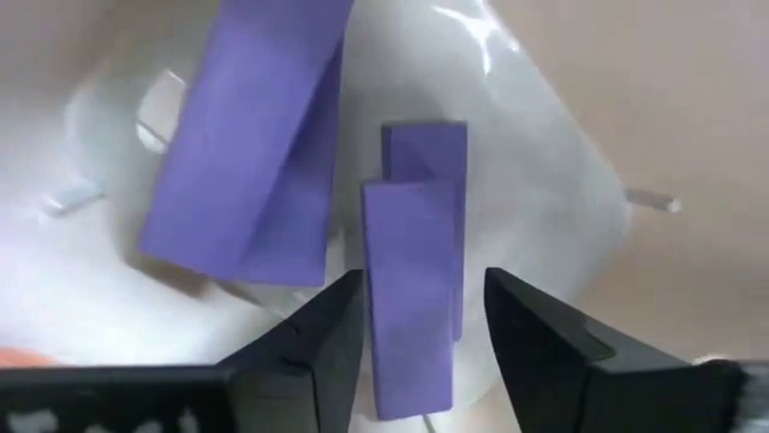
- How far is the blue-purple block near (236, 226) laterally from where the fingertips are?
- left: 49 mm
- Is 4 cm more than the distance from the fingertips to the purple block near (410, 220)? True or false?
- true
